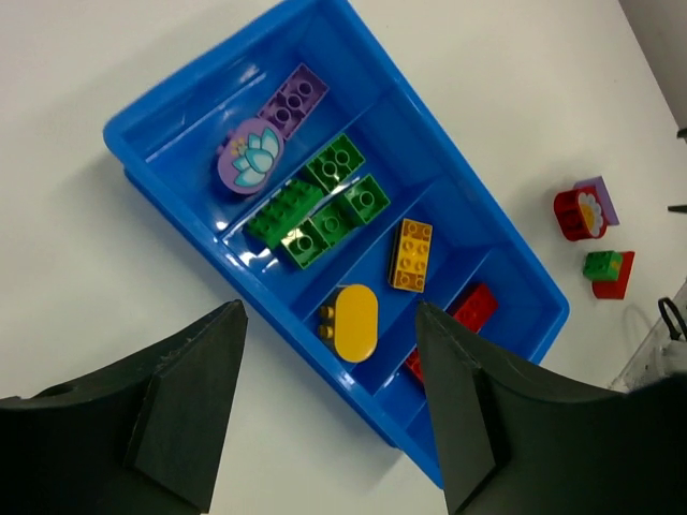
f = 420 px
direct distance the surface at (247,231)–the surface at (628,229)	50.1 centimeters.
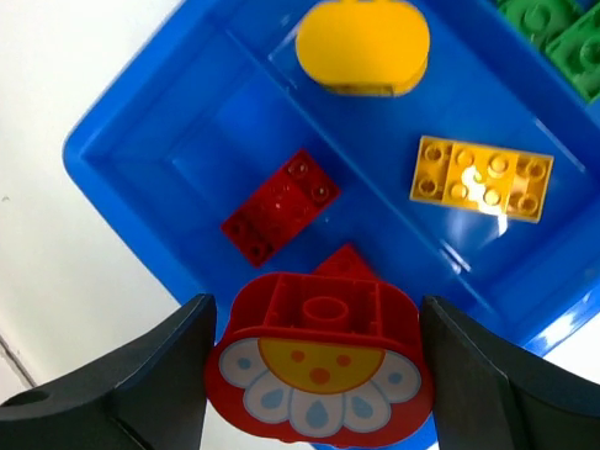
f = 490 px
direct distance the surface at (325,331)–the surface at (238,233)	14.3 centimeters.
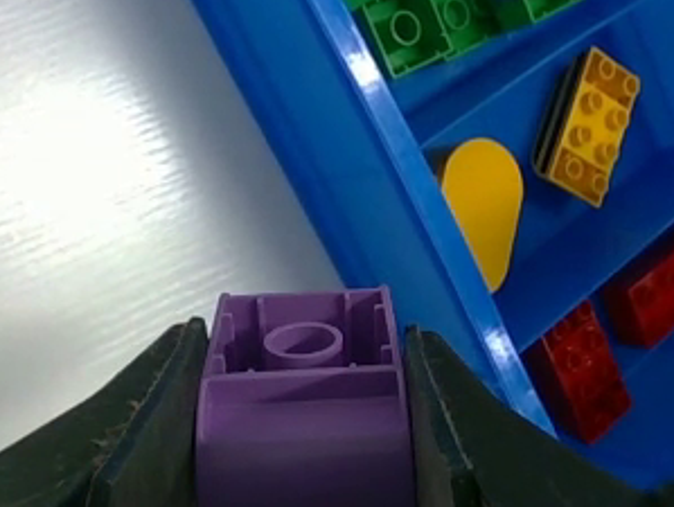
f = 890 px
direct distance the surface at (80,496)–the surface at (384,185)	20.7 centimeters.
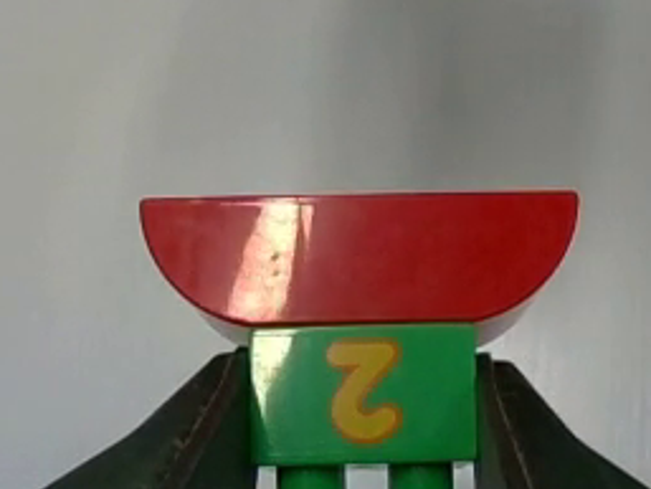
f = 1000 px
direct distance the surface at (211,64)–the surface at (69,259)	9.4 centimeters.
